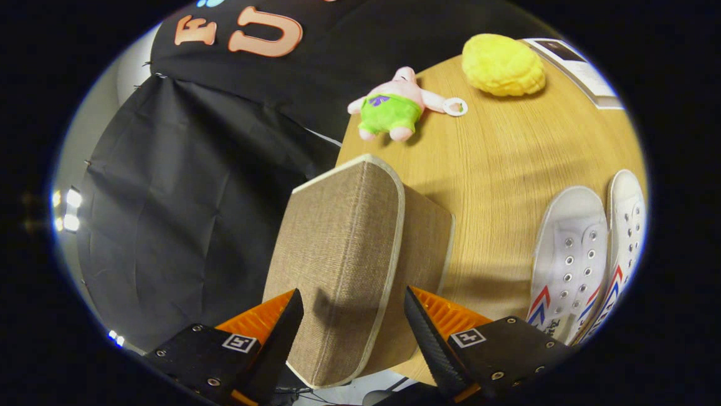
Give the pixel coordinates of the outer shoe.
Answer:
[625, 230]

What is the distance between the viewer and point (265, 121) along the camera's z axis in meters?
0.875

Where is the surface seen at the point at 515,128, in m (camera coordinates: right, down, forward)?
(0.248, -0.137, 0.234)

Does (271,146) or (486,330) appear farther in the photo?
(271,146)

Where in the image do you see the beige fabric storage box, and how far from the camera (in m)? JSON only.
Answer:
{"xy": [346, 255], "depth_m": 0.172}

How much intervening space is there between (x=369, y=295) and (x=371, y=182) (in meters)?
0.124

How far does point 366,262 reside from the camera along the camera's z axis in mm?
176

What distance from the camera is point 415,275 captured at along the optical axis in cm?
22.8

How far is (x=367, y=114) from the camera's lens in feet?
1.385

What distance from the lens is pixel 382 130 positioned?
0.434 meters

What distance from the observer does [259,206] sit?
2.853ft

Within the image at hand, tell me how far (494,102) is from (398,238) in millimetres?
337

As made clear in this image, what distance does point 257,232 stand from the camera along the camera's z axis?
0.850 meters

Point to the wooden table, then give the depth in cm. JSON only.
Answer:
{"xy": [508, 155], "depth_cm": 24.3}

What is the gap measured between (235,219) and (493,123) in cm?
98.0

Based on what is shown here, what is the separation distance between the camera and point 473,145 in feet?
0.984

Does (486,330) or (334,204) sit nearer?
(486,330)

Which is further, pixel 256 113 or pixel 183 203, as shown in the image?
pixel 256 113

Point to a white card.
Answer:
(576,68)

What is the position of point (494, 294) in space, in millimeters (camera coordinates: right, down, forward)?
(175, 133, 196)

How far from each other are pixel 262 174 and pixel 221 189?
217 millimetres

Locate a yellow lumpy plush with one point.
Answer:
[501,65]
